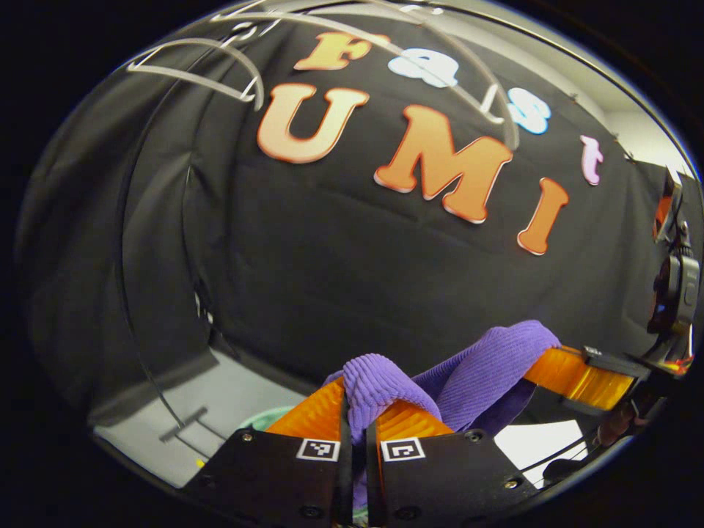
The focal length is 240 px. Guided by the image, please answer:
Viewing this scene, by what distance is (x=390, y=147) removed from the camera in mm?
574

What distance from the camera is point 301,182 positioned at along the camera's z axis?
0.658 m

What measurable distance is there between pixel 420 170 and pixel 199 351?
1.050 m

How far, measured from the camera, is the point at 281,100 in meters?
0.555

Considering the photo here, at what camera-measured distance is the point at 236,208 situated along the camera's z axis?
2.419 ft

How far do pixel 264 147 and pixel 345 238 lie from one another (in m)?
0.437

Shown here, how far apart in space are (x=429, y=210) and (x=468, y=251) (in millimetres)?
183

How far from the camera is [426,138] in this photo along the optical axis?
1.789ft

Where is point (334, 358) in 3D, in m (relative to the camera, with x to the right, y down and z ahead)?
(-0.066, 0.395, 0.801)

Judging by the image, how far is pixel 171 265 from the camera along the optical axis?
622mm

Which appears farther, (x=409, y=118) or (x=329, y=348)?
(x=329, y=348)

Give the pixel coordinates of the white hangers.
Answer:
[195,62]

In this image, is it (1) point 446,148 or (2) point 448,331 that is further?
(2) point 448,331

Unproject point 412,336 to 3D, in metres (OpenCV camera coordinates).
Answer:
(0.201, 0.278, 0.731)

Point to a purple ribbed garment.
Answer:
[495,359]

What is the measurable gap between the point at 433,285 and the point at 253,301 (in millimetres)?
637

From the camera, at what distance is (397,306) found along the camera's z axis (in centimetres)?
70.9

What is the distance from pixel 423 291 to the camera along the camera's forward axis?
0.685m
